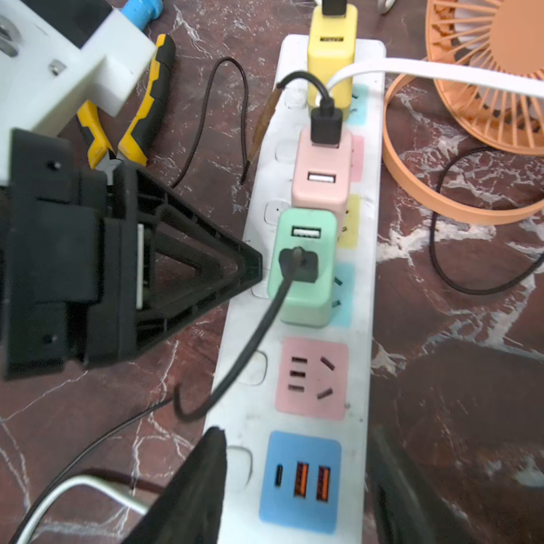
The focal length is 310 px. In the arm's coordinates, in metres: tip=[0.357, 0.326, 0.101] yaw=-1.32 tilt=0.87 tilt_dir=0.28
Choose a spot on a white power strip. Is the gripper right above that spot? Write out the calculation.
White power strip: at (247, 414)
Where the gripper would land: (300, 432)
Gap right in the picture: about -0.026 m
Gap up in the picture: about 0.008 m
Picture right, in the arm's axes = (cos(yaw), sin(yaw)) = (cos(-1.32), sin(-1.32)) = (0.248, -0.969)
Picture up, in the arm's axes = (-sin(yaw), cos(yaw)) = (0.969, 0.248)
Move = gap right * picture right + gap up * picture up = -0.026 * (0.248, -0.969) + 0.008 * (0.969, 0.248) = (0.001, 0.027) m
New position = tip + move = (0.357, 0.326) + (0.001, 0.027) = (0.358, 0.353) m
Length of the move = sqrt(0.001^2 + 0.027^2) = 0.027 m
Lined up (within 0.02 m)? 0.027 >= 0.02, so no
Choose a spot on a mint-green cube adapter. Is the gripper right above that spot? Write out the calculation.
Mint-green cube adapter: at (308, 227)
Where the gripper would land: (300, 432)
Gap right in the picture: about 0.004 m
Gap up in the picture: about 0.075 m
Picture right, in the arm's axes = (cos(yaw), sin(yaw)) = (cos(-1.32), sin(-1.32)) = (0.248, -0.969)
Picture up, in the arm's axes = (-sin(yaw), cos(yaw)) = (0.969, 0.248)
Move = gap right * picture right + gap up * picture up = 0.004 * (0.248, -0.969) + 0.075 * (0.969, 0.248) = (0.074, 0.015) m
New position = tip + move = (0.357, 0.326) + (0.074, 0.015) = (0.431, 0.341) m
Length of the move = sqrt(0.074^2 + 0.015^2) = 0.076 m
Lined up (within 0.02 m)? 0.076 >= 0.02, so no
